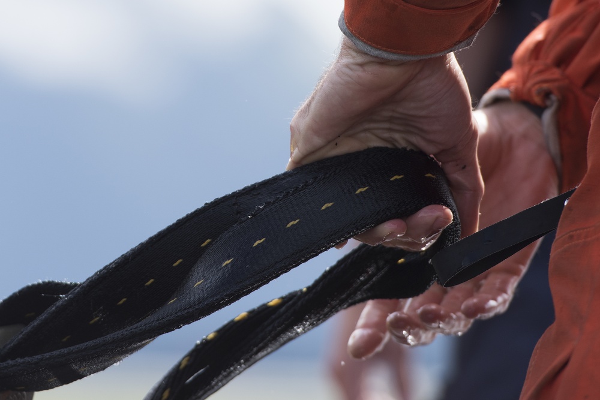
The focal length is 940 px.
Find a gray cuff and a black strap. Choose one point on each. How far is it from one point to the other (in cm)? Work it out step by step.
Gray cuff: at (395, 55), depth ≈ 65.8 cm
Black strap: at (497, 241), depth ≈ 65.3 cm
Difference in the image plane ≈ 14.9 cm
Depth difference = 65.8 − 65.3 = 0.5 cm
Total distance = √(difference in the image plane² + depth difference²) = √(14.9² + 0.5²) = 14.9 cm
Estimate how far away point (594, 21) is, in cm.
91.2
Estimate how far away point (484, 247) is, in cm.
65.5
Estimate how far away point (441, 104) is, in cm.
69.9
